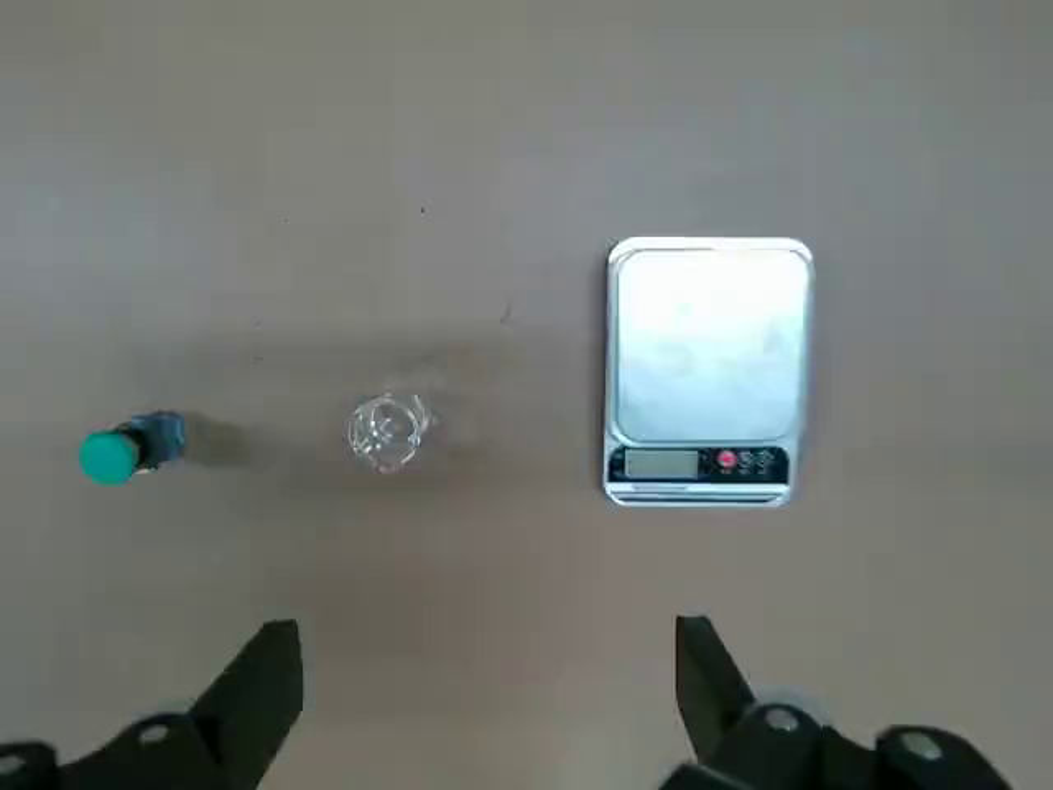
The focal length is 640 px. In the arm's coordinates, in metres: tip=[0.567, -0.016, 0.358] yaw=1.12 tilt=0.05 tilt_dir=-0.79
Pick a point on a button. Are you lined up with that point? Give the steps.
Button: pixel (120, 450)
Going straight down, the gripper lands at: (526, 394)
Error right in the picture ≈ -0.275 m
Error up in the picture ≈ -0.024 m
Picture right, in the arm's axes = (cos(yaw), sin(yaw)) = (cos(1.12), sin(1.12)) = (0.436, 0.900)
Picture up, in the arm's axes = (-sin(yaw), cos(yaw)) = (-0.900, 0.436)
Move = error right · picture right + error up · picture up = -0.275 · (0.436, 0.900) + (-0.024) · (-0.900, 0.436) = (-0.098, -0.258) m
Goal = tip + move = (0.567, -0.016) + (-0.098, -0.258) = (0.469, -0.274) m
Length of the move = √((-0.098)² + (-0.258)²) = 0.276 m
Lined up (within 0.02 m)? 0.276 ≥ 0.02, so no
